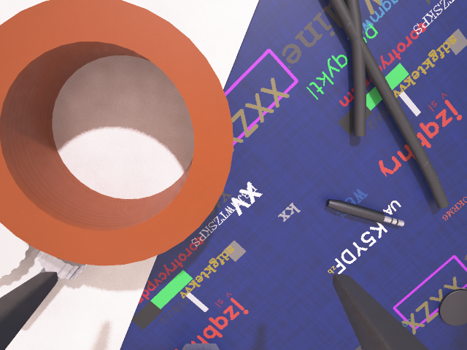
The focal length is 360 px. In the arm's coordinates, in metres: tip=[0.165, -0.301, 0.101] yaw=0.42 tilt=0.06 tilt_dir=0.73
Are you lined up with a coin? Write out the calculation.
Coin: pixel (454, 308)
Spot straight below the gripper: (199, 223)
Error right in the picture ≈ 0.158 m
Error up in the picture ≈ -0.075 m
Picture right, in the arm's axes = (cos(yaw), sin(yaw)) = (cos(0.42), sin(0.42)) = (0.913, 0.408)
Picture up, in the arm's axes = (-sin(yaw), cos(yaw)) = (-0.408, 0.913)
Move = error right · picture right + error up · picture up = 0.158 · (0.913, 0.408) + (-0.075) · (-0.408, 0.913) = (0.175, -0.004) m
New position = tip + move = (0.165, -0.301) + (0.175, -0.004) = (0.340, -0.305) m
Length of the move = √(0.175² + (-0.004)²) = 0.175 m
Lined up (within 0.02 m)? 0.175 ≥ 0.02, so no
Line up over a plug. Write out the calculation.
Plug: pixel (362, 212)
Spot straight below the gripper: (199, 223)
Error right in the picture ≈ 0.091 m
Error up in the picture ≈ -0.010 m (as if seen from straight overhead; perspective puts the point's pixel above the landing spot)
Picture right, in the arm's axes = (cos(yaw), sin(yaw)) = (cos(0.42), sin(0.42)) = (0.913, 0.408)
Picture up, in the arm's axes = (-sin(yaw), cos(yaw)) = (-0.408, 0.913)
Move = error right · picture right + error up · picture up = 0.091 · (0.913, 0.408) + (-0.010) · (-0.408, 0.913) = (0.087, 0.028) m
New position = tip + move = (0.165, -0.301) + (0.087, 0.028) = (0.252, -0.273) m
Length of the move = √(0.087² + 0.028²) = 0.091 m
Lined up already (within 0.02 m)? 0.091 ≥ 0.02, so no
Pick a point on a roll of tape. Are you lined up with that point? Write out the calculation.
Roll of tape: pixel (36, 160)
Spot straight below the gripper: (199, 223)
Error right in the picture ≈ -0.076 m
Error up in the picture ≈ 0.023 m
Picture right, in the arm's axes = (cos(yaw), sin(yaw)) = (cos(0.42), sin(0.42)) = (0.913, 0.408)
Picture up, in the arm's axes = (-sin(yaw), cos(yaw)) = (-0.408, 0.913)
Move = error right · picture right + error up · picture up = -0.076 · (0.913, 0.408) + 0.023 · (-0.408, 0.913) = (-0.079, -0.010) m
New position = tip + move = (0.165, -0.301) + (-0.079, -0.010) = (0.086, -0.311) m
Length of the move = √((-0.079)² + (-0.010)²) = 0.080 m
Lined up (within 0.02 m)? 0.080 ≥ 0.02, so no
